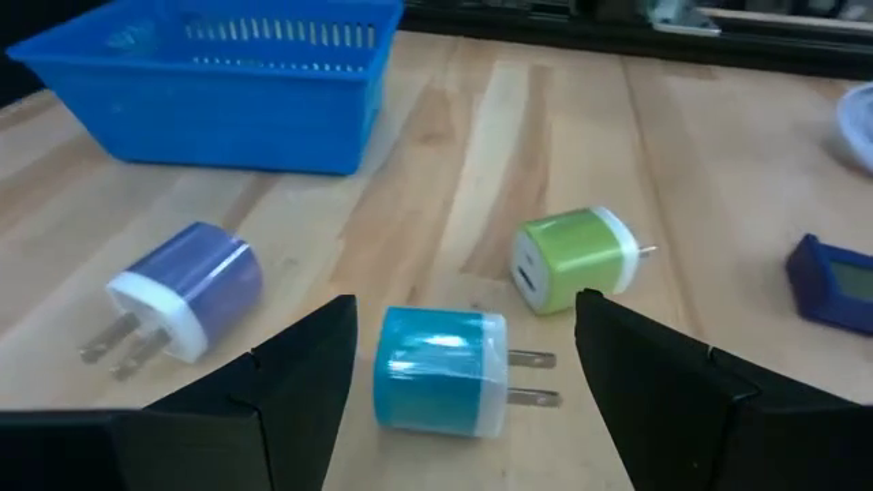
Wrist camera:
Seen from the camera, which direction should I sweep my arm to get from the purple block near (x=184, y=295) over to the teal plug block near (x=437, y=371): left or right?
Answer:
right
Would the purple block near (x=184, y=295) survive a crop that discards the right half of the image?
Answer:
yes
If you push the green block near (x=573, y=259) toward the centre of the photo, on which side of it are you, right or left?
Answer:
right
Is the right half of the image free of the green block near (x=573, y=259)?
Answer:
no
